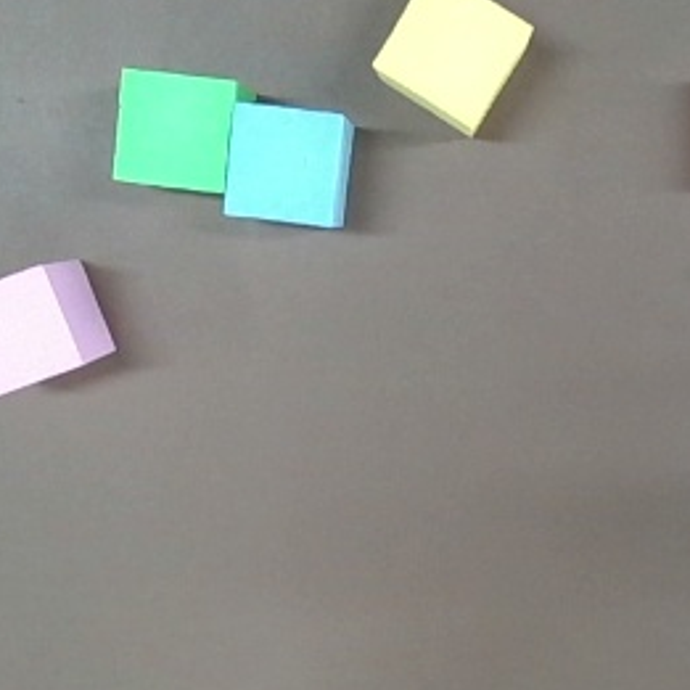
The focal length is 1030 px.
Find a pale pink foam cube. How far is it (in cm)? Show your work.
Location: (27, 326)
Endpoints: (12, 277), (50, 375)
Size in the image = √((50 − 12)² + (375 − 277)²) = 105 px
Actual size ≈ 5.8 cm
Distance from the camera = focal length × actual size / size in the image = 1030 × 5.8 / 105 = 56.9 cm
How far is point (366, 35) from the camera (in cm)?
58.9
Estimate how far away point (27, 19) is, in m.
0.595
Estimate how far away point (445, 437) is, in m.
0.633
